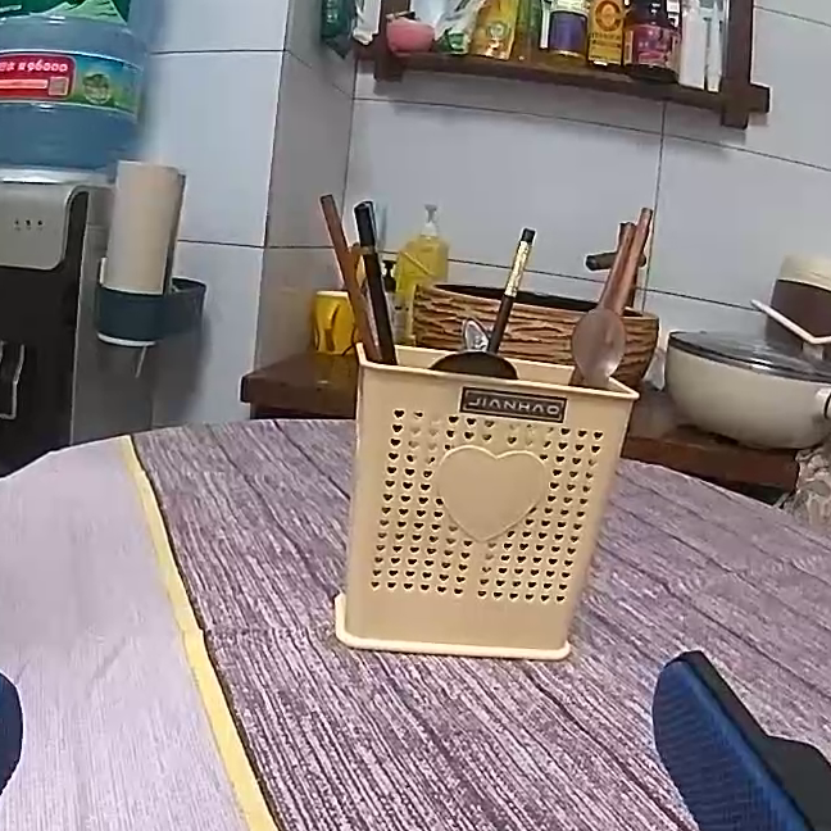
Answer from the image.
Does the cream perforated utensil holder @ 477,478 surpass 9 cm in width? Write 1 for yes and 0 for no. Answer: 1
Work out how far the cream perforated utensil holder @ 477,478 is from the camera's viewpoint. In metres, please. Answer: 0.380 m
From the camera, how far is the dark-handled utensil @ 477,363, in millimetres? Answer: 375 mm
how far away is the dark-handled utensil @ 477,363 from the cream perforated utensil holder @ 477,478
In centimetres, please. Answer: 5.6 cm
